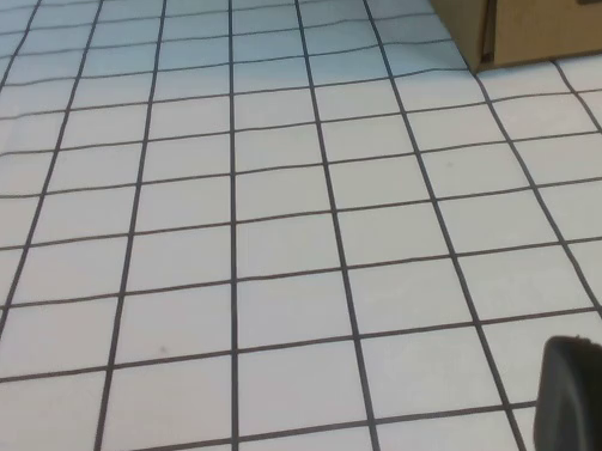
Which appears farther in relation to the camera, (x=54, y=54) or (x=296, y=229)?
(x=54, y=54)

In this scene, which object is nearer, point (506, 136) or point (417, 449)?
point (417, 449)

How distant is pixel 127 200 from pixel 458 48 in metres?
0.234

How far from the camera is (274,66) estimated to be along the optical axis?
0.488 m

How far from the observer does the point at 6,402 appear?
0.296 metres

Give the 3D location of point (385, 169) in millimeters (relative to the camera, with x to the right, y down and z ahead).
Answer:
(45, -30, 384)

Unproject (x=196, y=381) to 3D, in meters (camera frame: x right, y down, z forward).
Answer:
(-0.041, 0.062, 0.292)

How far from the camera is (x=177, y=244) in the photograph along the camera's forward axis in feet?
1.175

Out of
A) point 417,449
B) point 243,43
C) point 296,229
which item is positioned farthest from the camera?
point 243,43

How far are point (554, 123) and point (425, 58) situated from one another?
0.357ft

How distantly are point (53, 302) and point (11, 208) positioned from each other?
85 mm

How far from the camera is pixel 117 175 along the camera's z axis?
1.349 ft

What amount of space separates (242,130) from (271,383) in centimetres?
18.9

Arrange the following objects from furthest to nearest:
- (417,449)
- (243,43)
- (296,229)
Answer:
(243,43)
(296,229)
(417,449)

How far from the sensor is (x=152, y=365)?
0.301 metres

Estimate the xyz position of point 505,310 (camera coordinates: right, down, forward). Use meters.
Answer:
(0.085, 0.035, 0.299)

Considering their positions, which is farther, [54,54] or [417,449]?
[54,54]

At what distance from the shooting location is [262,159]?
1.331 ft

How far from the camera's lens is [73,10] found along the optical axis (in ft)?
1.982

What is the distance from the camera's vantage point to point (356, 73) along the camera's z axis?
467 millimetres

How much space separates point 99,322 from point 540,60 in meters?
0.299

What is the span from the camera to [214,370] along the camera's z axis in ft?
0.967

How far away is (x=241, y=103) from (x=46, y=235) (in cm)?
14.6
